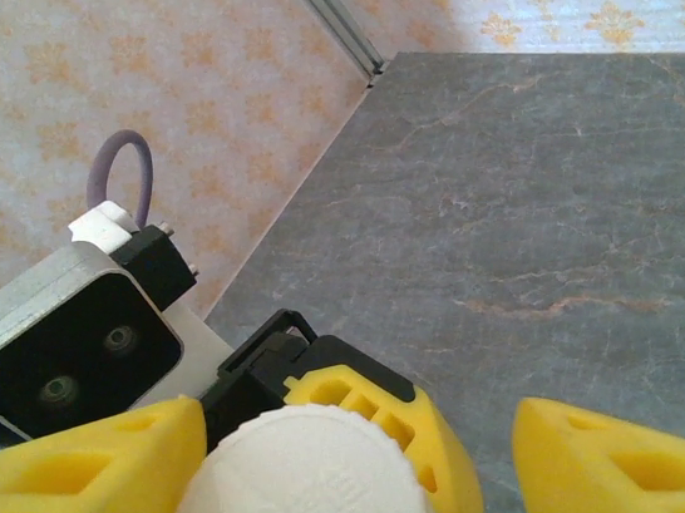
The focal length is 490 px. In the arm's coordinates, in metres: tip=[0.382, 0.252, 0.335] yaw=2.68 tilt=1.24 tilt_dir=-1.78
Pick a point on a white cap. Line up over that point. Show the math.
White cap: pixel (306, 473)
Where the gripper would land: (359, 421)
Offset right in the picture: about 0.000 m
Offset up in the picture: about -0.013 m
Picture right, in the arm's axes = (cos(yaw), sin(yaw)) = (cos(2.68), sin(2.68)) = (-0.895, 0.445)
Picture up, in the arm's axes = (-sin(yaw), cos(yaw)) = (-0.445, -0.895)
Move = offset right * picture right + offset up * picture up = 0.000 * (-0.895, 0.445) + (-0.013) * (-0.445, -0.895) = (0.006, 0.012) m
New position = tip + move = (0.382, 0.252) + (0.006, 0.012) = (0.388, 0.264) m
Distance to move = sqrt(0.006^2 + 0.012^2) = 0.013 m
Lined up before the move (within 0.02 m)? 0.013 < 0.02, so yes
